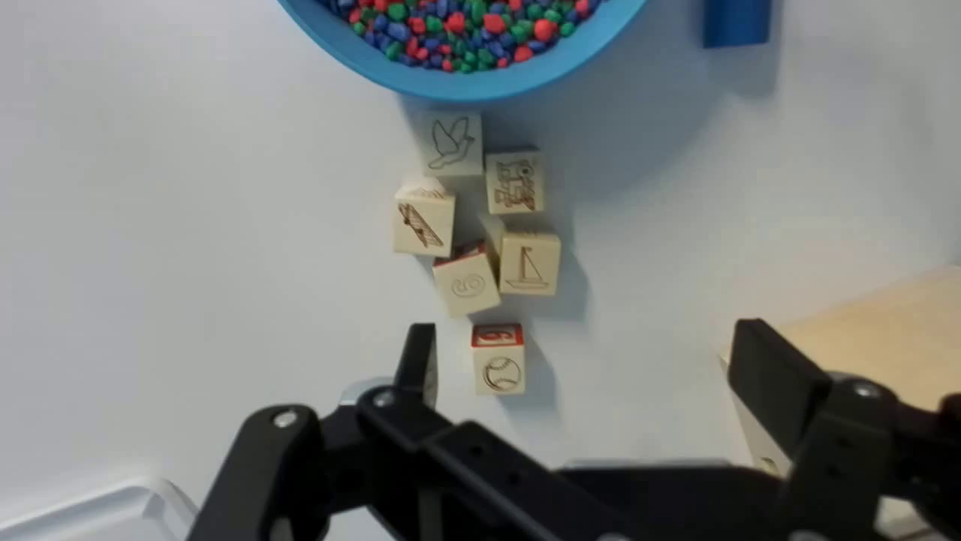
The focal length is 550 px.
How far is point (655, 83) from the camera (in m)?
0.284
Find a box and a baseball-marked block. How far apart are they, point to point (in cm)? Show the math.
Box: at (893, 330), depth ≈ 32.2 cm
Baseball-marked block: at (501, 372), depth ≈ 30.9 cm
Offset in the image plane ≈ 23.0 cm
Depth offset = 32.2 − 30.9 = 1.3 cm
Distance = √(offset in the image plane² + depth offset²) = √(23.0² + 1.3²) = 23.0 cm
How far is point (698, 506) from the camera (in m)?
0.087
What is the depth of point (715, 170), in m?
0.300
